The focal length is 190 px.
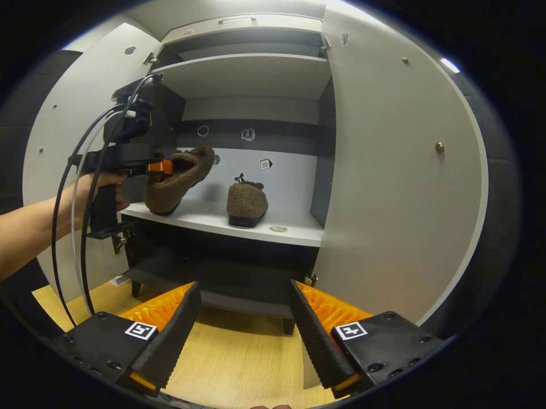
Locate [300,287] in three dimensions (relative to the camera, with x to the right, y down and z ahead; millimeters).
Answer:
(24, 75, 133)

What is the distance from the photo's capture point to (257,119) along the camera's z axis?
0.570 metres

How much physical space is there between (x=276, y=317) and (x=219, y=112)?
726mm

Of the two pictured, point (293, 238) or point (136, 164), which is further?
point (293, 238)

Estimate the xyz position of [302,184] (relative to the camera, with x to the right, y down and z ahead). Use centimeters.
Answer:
(10.2, -7.5, 60.7)

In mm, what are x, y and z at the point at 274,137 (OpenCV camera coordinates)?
(11, -257, 584)

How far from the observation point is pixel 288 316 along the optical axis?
1.049 feet

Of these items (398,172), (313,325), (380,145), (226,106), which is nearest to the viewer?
(313,325)

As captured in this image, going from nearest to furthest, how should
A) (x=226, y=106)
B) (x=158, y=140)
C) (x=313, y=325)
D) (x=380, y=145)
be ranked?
(x=313, y=325)
(x=380, y=145)
(x=158, y=140)
(x=226, y=106)

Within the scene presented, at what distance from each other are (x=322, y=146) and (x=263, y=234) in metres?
0.360

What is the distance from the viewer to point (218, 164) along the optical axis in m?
0.601

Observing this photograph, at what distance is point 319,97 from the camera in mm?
526

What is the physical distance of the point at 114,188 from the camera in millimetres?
187

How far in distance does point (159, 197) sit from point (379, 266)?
0.370m

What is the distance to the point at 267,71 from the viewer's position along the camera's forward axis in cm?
38.2

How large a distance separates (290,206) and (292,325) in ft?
1.387

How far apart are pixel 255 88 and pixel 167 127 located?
1.108ft

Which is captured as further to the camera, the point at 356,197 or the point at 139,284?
the point at 139,284

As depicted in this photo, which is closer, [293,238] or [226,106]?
[293,238]

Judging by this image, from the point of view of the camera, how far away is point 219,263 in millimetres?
503

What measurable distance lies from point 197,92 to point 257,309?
0.776 metres

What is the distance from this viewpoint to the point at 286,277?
48.0 centimetres

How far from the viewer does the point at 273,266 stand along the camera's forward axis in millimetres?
537
